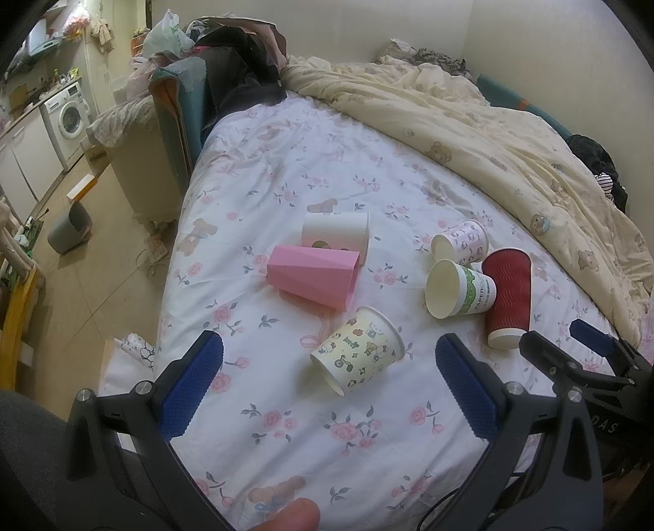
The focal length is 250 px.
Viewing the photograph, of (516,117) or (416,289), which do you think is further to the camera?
(516,117)

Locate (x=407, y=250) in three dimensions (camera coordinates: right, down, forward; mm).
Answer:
(120, -18, 368)

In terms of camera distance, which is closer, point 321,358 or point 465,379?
point 465,379

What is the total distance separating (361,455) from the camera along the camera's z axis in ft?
0.615

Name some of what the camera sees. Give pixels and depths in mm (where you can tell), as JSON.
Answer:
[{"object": "red ribbed cup", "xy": [507, 302], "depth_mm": 270}, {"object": "cartoon-print cup", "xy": [358, 351], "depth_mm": 208}, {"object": "washing machine", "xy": [68, 114]}, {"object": "floral bed sheet", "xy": [286, 409], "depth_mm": 210}, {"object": "white cup", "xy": [335, 233], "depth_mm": 298}, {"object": "pink faceted cup", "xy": [313, 276], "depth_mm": 262}]

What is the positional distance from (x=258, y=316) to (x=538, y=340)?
26.4 centimetres

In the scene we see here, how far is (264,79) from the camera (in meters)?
0.845

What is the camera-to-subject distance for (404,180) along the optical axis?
0.486 meters

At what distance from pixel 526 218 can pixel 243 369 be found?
582 mm

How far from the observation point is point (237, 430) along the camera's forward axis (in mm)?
180

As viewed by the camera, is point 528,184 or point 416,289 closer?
point 416,289

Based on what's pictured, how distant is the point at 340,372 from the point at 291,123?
0.585 meters

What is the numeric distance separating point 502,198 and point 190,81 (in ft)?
2.307

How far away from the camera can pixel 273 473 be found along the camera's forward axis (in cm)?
16.2

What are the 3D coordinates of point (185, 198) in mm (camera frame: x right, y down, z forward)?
(-262, -117, 398)

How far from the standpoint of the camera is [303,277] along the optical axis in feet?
0.869

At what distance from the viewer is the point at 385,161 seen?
0.521m

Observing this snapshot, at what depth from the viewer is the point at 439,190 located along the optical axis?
18.83 inches
